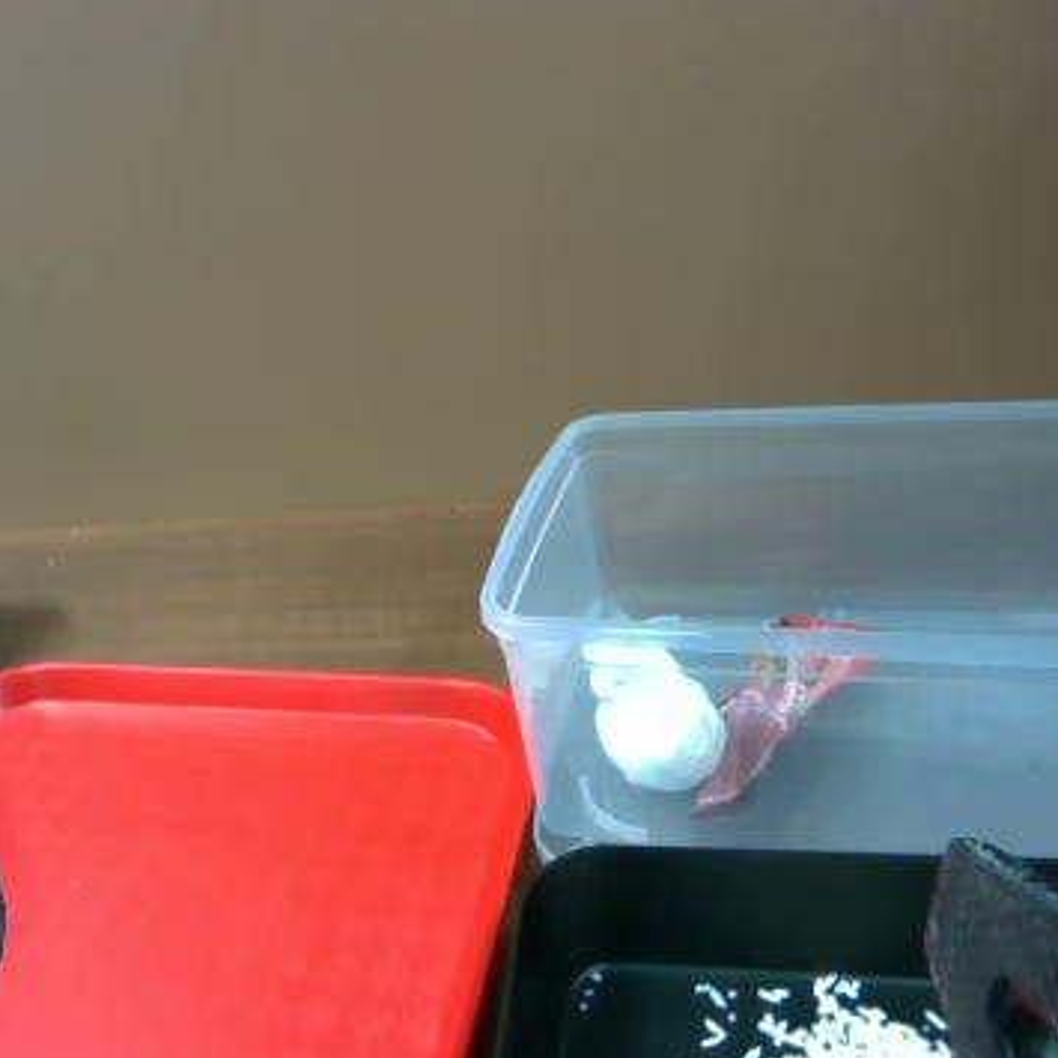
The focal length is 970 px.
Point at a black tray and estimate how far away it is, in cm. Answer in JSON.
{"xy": [782, 913], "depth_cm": 28.7}
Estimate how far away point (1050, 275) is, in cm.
54.0
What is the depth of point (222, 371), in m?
0.633
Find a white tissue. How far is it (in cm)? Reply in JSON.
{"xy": [657, 719], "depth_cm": 29.9}
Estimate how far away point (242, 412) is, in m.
0.644
